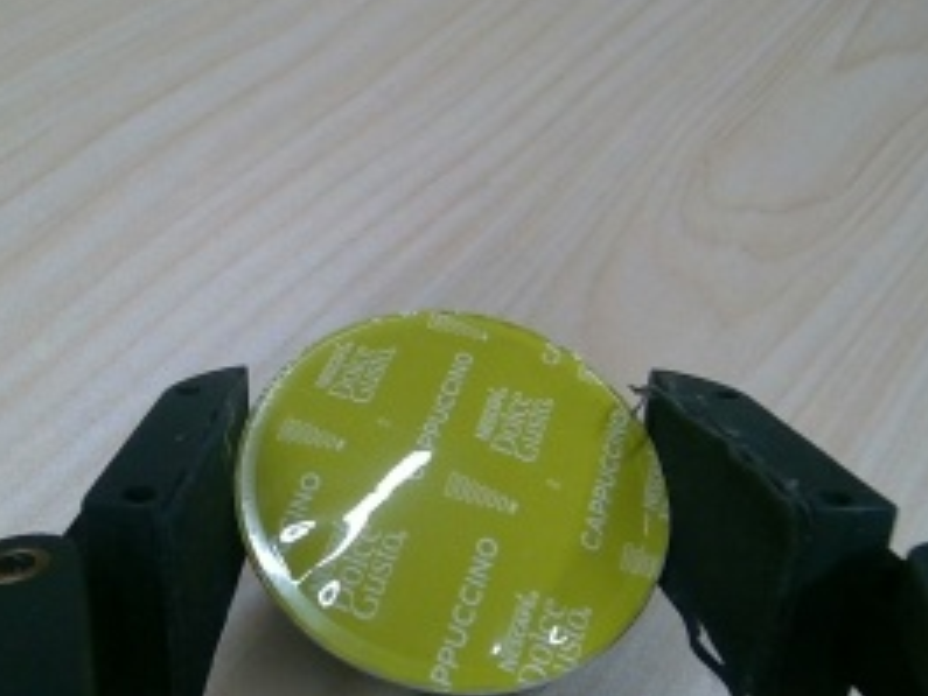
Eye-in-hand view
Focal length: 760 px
Width-wise, the round yellow-green coffee capsule at column 449, row 487 comes in at 46 mm.
The depth of the round yellow-green coffee capsule at column 449, row 487 is 81 mm.
